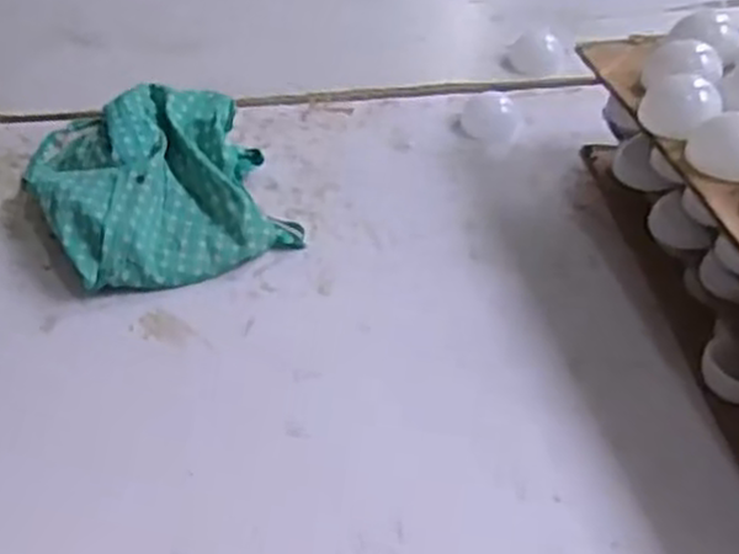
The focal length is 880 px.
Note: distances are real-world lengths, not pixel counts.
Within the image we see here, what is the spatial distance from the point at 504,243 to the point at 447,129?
210 millimetres

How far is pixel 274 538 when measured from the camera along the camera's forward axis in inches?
25.72

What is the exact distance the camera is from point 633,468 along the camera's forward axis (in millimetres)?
732

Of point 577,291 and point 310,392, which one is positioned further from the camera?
point 577,291

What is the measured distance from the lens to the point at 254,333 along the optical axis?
81.0 cm

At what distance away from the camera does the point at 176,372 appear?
2.501ft

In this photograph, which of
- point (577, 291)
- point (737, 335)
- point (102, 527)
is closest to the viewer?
point (102, 527)

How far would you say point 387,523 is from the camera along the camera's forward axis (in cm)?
67.2

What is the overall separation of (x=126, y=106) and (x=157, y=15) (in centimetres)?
45.4

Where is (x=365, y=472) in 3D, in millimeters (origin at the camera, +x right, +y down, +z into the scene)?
(-4, 158, 708)

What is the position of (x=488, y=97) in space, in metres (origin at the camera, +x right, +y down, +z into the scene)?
(0.131, -0.206, 1.087)

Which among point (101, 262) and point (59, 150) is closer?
point (101, 262)

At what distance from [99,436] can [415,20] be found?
2.858ft

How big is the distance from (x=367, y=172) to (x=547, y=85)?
302 millimetres

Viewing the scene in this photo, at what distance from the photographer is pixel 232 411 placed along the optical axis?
2.424 feet

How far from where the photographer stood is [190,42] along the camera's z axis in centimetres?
131.8

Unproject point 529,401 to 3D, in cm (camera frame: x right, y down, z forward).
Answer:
(13.0, 10.6, 76.6)

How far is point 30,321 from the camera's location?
2.575ft

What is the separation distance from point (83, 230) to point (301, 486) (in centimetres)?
32.6

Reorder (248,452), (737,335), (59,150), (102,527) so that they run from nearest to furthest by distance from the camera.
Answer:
(102,527) < (248,452) < (737,335) < (59,150)

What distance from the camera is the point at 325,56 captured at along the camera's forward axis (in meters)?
1.313

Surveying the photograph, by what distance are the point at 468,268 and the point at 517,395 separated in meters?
0.154

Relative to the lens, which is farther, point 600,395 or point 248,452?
point 600,395
